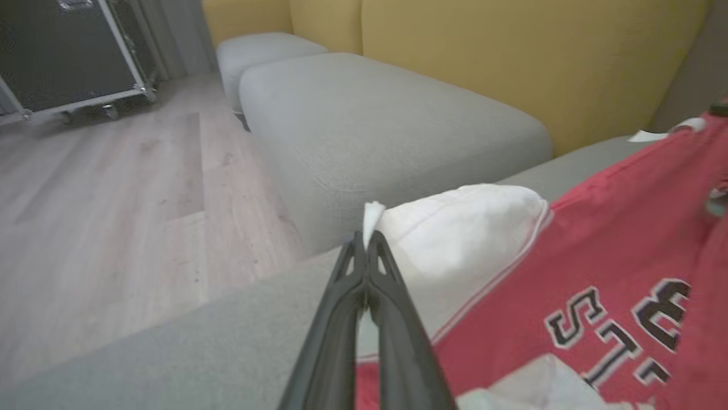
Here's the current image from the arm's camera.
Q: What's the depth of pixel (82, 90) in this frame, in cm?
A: Approximately 164.3 centimeters.
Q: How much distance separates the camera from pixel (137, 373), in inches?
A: Somewhere near 8.5 inches.
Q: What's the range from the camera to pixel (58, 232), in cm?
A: It's about 93.5 centimeters away.
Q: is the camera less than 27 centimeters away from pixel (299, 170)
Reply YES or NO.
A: NO
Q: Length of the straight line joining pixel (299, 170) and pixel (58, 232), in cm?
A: Somewhere around 104.3 centimeters.
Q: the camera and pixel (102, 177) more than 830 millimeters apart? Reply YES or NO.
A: YES
